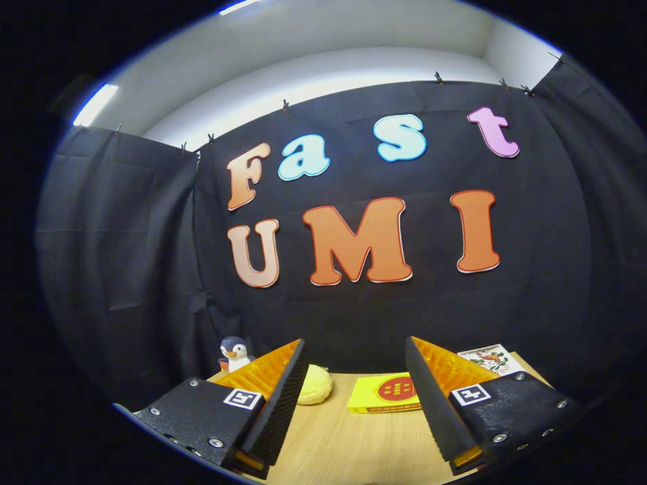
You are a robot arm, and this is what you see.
[request] What is the direct line distance between the printed card at (492,358) and the red round emblem at (385,394)? In cm, please. Just the number.
[reply] 30.9
[request] distance from camera to the red round emblem at (385,394)? In cm, please. Just the number.
[reply] 41.6
[request] Does the camera see the small penguin toy at (234,352) from a shorter distance than the printed card at (492,358)? (Y/N)
[reply] N.
